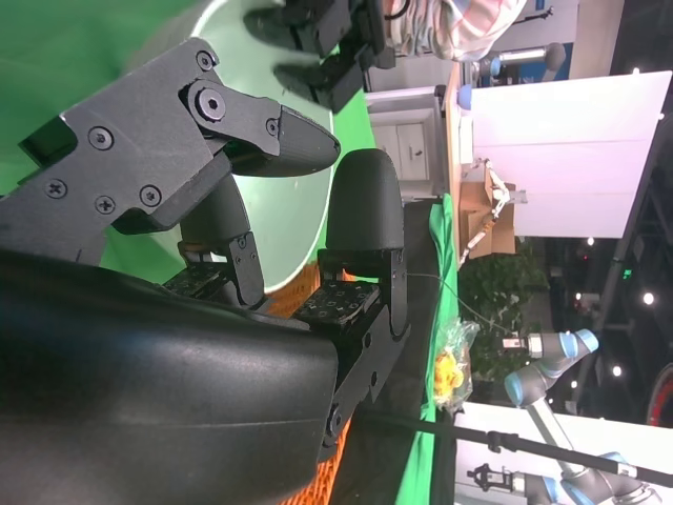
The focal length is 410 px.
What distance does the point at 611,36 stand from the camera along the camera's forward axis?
376.7 centimetres

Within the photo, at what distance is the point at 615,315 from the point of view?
442.3cm

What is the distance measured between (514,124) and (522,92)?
6.35 inches

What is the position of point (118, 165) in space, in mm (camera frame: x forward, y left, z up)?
(86, 48, 18)

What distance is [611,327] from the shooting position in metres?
4.495

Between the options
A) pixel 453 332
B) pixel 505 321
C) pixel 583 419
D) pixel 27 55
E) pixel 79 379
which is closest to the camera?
pixel 79 379

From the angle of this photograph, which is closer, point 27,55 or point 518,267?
point 27,55

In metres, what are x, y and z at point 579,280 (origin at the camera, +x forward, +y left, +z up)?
(4.584, -2.681, -0.325)

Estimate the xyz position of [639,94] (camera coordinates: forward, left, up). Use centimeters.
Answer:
(186.7, -137.3, 72.8)

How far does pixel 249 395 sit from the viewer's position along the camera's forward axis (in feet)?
0.271

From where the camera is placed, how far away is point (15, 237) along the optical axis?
0.236 ft

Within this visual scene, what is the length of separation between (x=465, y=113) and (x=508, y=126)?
0.239 m

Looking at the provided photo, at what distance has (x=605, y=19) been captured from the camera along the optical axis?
370.7 cm

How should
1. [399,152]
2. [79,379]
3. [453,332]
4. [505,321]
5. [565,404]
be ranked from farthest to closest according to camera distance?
[565,404], [505,321], [399,152], [453,332], [79,379]

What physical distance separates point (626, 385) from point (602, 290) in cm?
108.3

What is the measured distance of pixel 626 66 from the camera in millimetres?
3815

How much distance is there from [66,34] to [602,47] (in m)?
4.789

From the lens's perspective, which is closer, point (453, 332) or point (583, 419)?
point (453, 332)

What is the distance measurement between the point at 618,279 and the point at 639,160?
2679 mm

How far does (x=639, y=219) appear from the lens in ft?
12.845

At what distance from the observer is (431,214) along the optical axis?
129.2 centimetres

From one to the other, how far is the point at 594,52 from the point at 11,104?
15.842ft

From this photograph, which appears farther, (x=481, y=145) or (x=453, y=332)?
(x=481, y=145)
